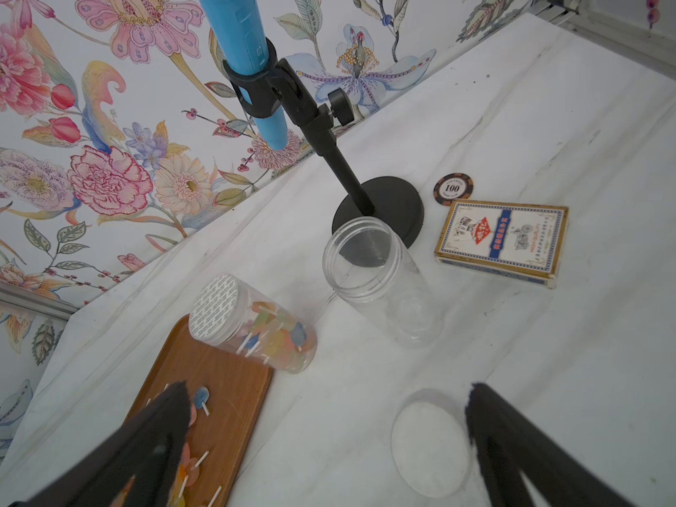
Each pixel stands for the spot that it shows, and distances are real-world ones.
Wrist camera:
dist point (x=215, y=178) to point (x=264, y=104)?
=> about 33.1 centimeters
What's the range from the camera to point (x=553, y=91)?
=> about 30.2 centimeters
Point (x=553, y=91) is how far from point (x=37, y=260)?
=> about 96.8 centimeters
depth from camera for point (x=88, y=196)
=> about 51.3 centimeters
